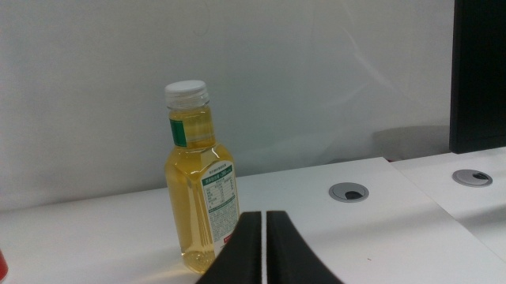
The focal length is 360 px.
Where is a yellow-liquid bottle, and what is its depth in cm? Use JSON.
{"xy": [200, 185], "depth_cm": 33.8}
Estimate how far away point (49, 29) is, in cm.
48.4
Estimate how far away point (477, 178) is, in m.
0.549
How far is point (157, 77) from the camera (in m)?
0.537
